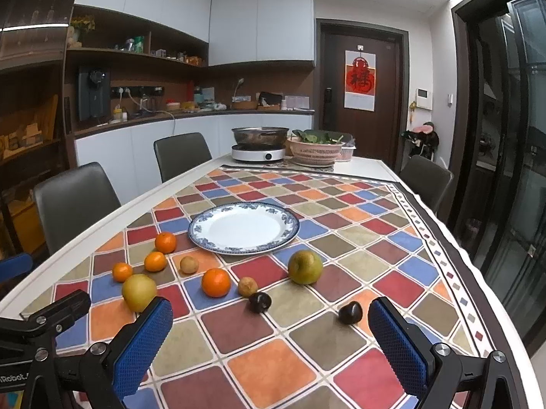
From this photo, how wide is the green pear at [305, 267]? Answer: 4.8 centimeters
Work out how far the empty blue-rimmed white plate is from the camera's viewpoint. Answer: 45.6 centimeters
The empty blue-rimmed white plate at [206, 230] is how far from the green pear at [305, 267]? Answer: 23.2 centimeters
closer one? the green pear at [305, 267] / the yellow pear at [139, 292] Answer: the yellow pear
